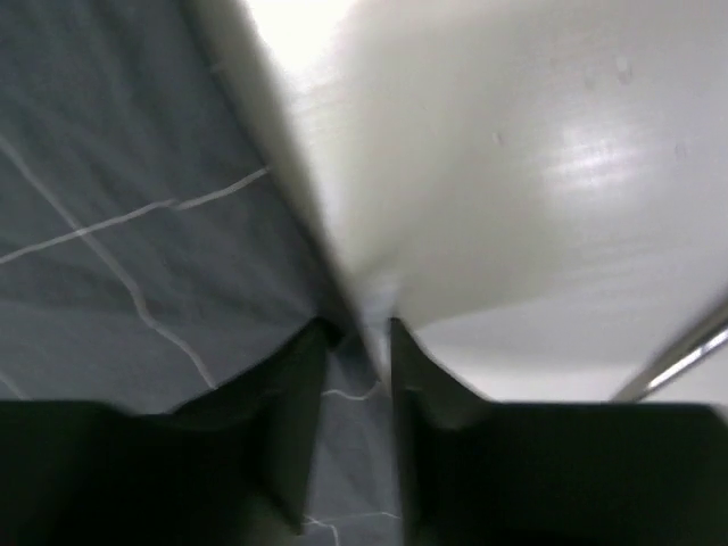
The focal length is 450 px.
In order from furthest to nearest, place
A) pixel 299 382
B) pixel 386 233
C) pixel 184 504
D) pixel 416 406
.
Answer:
pixel 386 233
pixel 299 382
pixel 416 406
pixel 184 504

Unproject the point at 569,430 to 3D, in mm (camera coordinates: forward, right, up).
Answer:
(32, 14, -12)

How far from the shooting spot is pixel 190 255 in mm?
138

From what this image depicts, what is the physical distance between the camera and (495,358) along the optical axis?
0.498 ft

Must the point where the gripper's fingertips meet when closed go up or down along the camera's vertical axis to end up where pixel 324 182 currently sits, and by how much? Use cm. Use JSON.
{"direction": "up", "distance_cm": 4.2}

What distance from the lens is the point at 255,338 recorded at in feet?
0.514

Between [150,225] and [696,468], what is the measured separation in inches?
5.46

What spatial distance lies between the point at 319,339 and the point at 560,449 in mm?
102

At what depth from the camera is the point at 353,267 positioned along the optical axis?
0.439 ft

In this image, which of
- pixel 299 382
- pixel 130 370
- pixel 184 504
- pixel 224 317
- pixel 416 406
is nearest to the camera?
pixel 184 504

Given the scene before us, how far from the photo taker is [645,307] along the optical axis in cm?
13.1

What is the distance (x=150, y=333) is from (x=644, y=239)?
16.3 centimetres

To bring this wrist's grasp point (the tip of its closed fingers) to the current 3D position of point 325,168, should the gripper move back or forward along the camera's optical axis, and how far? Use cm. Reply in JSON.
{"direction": "back", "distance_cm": 3.3}

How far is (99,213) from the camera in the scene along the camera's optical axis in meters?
0.132

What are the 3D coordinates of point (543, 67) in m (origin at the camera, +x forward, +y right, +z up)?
(0.096, 0.036, 0.044)

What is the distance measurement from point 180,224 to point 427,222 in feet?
0.237

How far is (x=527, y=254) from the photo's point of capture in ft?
0.409

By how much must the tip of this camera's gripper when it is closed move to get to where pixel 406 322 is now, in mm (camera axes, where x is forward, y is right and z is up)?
(-3, 16, 2)

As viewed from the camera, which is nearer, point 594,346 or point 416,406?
point 416,406

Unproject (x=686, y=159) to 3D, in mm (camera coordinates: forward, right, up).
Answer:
(103, 73, 26)

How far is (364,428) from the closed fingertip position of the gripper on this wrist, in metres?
0.058

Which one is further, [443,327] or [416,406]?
[443,327]

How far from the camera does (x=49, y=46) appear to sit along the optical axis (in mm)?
103

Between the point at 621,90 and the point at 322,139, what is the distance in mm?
69

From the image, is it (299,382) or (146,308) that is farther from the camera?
(146,308)

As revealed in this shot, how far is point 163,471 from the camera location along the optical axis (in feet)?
0.144
